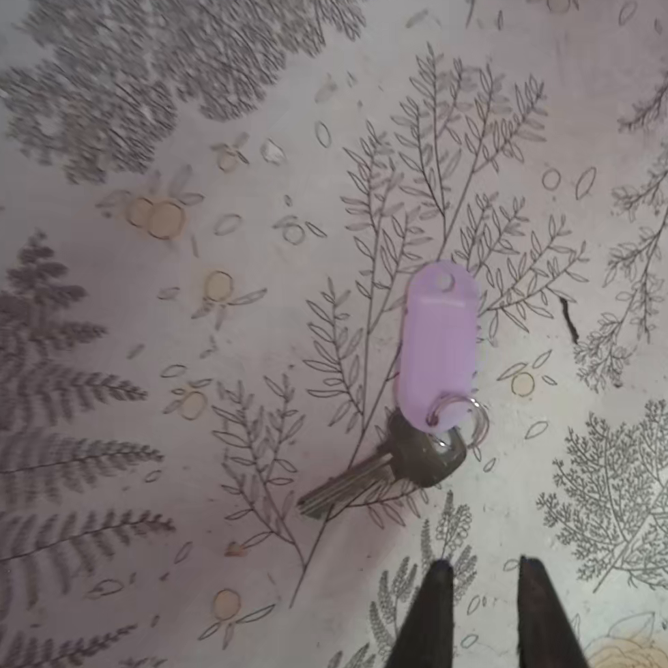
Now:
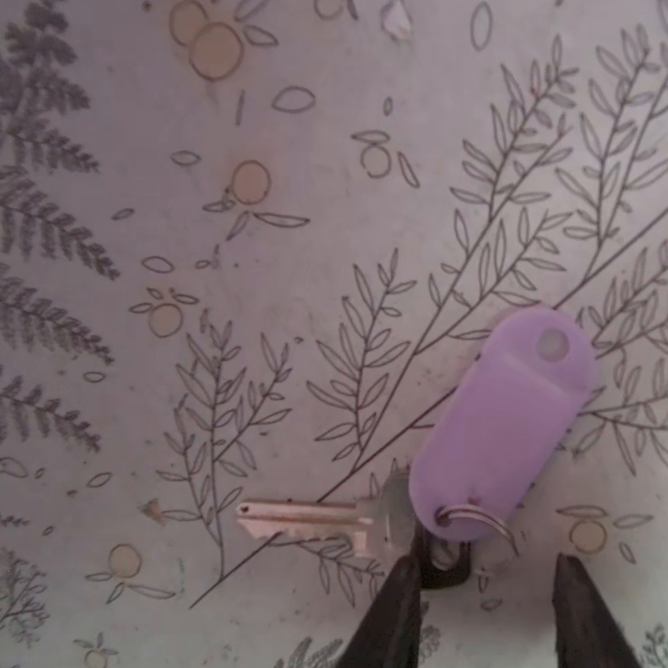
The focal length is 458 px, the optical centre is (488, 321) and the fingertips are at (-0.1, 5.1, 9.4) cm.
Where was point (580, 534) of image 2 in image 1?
[517, 386]
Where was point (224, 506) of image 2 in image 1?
[285, 512]
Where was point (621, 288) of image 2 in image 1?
[466, 232]
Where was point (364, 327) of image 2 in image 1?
[329, 335]
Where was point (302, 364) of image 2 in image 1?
[299, 380]
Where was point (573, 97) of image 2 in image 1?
[390, 146]
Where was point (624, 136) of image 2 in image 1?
[427, 153]
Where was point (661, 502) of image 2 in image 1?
[551, 338]
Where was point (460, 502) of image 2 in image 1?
[438, 400]
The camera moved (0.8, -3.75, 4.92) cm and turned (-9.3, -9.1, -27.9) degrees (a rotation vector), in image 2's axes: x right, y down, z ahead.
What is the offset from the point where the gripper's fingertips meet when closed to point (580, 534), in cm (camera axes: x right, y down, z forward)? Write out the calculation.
Match in image 1: (517, 386)
Lens distortion: small
Without the rotation = (517, 386) rotated by (9.3, 9.1, 27.9) degrees = (571, 338)
Shift in y = 338 - 534 = -196 px
Pixels from centre = 338 - 321 = 17 px
Depth = (focal length * move down - pixels from centre * move ahead) / shift = (458 * (-3.75) - 17 * 4.92) / (-196) = (-1717.5 - 83.64) / (-196) = -1801.14 / (-196) = 9.2 cm
Right of the camera ≈ 1.8 cm
Down from the camera ≈ 4.0 cm
Offset = (right, down, depth) - fingertips = (1.8, 4.0, 9.2) - (-0.1, 5.1, 9.4) = (1.9, -1.1, -0.2) cm
Between the fingers? maybe
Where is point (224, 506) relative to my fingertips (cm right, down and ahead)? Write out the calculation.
Match in image 1: (285, 512)
Lens distortion: small
Without the rotation = (285, 512) rotated by (9.3, 9.1, 27.9) degrees = (329, 336)
Shift in y = 336 - 506 = -170 px
Pixels from centre = 336 - 321 = 15 px
Depth = (focal length * move down - pixels from centre * move ahead) / shift = (458 * (-3.75) - 15 * 4.92) / (-170) = (-1717.5 - 73.8) / (-170) = -1791.3 / (-170) = 10.5 cm
Right of the camera ≈ -6.0 cm
Down from the camera ≈ 3.9 cm
Offset = (right, down, depth) - fingertips = (-6.0, 3.9, 10.5) - (-0.1, 5.1, 9.4) = (-5.9, -1.2, 1.1) cm
Between the fingers? no
